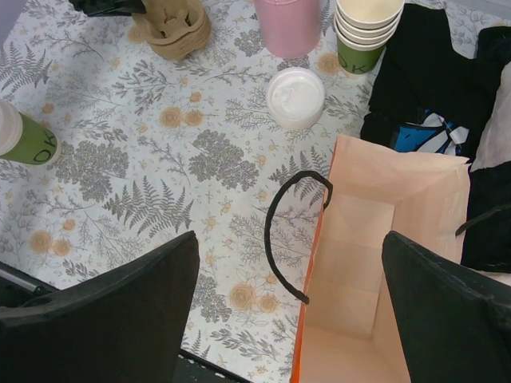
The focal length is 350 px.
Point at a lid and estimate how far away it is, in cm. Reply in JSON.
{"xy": [296, 91], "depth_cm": 54.8}
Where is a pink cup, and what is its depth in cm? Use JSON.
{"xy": [289, 17], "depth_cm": 50.2}
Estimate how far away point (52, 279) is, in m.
0.57
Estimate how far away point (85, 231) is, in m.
0.58
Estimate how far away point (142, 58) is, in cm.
62.3
